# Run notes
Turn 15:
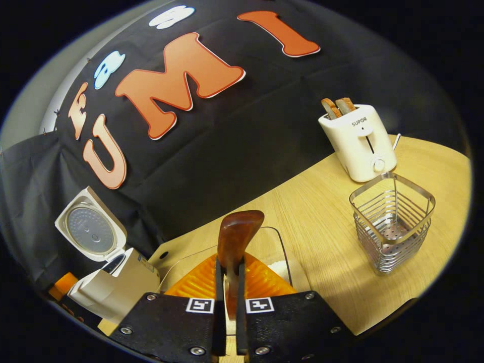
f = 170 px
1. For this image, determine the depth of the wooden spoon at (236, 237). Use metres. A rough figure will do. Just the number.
0.10
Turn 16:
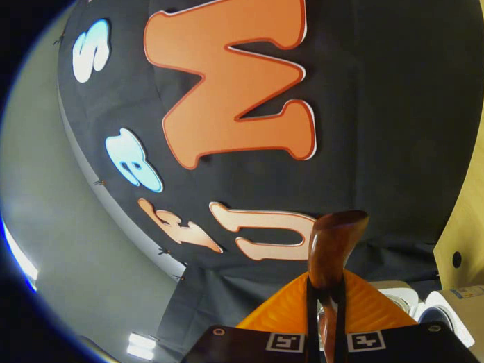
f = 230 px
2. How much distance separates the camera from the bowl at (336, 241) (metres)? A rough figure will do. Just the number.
0.09
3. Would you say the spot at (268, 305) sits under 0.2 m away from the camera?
Yes.
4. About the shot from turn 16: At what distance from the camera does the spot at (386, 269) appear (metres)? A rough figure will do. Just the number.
0.47
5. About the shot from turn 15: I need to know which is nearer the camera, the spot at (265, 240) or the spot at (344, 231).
spot at (344, 231)
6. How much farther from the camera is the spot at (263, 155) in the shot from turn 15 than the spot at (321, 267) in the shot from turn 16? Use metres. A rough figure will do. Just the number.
0.38
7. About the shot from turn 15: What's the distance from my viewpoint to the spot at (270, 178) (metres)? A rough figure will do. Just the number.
0.52
